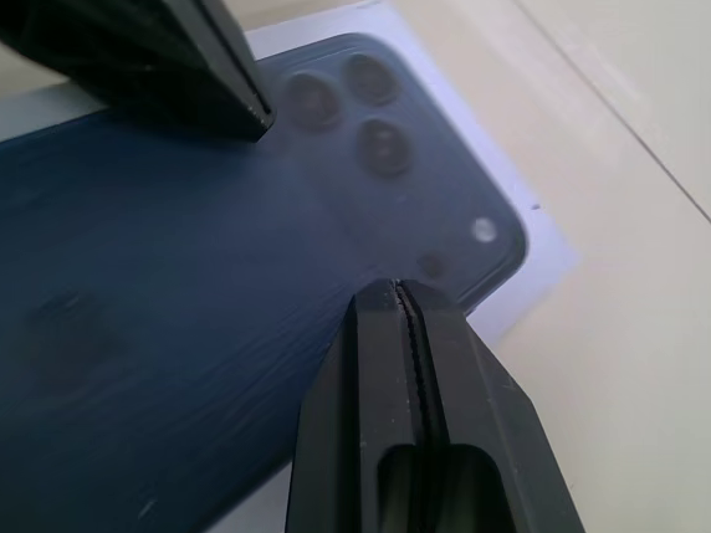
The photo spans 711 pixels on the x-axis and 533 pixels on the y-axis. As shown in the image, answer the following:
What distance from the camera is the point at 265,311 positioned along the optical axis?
0.309ft

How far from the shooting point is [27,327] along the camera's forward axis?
7.7 cm

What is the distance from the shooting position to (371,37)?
0.143 meters

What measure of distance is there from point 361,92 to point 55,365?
0.095m

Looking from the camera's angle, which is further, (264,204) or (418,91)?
(418,91)

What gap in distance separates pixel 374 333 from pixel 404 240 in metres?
0.046

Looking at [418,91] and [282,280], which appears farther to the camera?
[418,91]

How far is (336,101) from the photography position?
12.3 centimetres

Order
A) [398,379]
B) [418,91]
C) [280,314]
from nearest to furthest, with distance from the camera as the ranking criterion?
[398,379] < [280,314] < [418,91]

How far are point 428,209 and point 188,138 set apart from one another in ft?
0.193

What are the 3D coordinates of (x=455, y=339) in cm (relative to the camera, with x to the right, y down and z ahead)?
(1.5, 1.1, 7.3)

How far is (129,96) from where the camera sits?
10.1 centimetres

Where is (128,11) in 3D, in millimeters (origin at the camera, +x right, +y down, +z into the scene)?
(-37, -41, 78)

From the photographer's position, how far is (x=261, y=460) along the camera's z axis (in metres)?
0.084

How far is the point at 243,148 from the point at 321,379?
0.073 m

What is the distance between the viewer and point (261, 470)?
84 mm

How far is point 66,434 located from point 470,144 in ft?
0.378

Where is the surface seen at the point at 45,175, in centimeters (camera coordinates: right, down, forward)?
(-5.5, -1.6, 8.5)

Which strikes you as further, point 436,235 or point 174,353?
point 436,235

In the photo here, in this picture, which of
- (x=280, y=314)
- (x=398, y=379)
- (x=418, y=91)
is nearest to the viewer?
(x=398, y=379)

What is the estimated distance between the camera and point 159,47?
8.6 cm

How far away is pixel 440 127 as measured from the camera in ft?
0.441

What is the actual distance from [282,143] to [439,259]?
45 millimetres
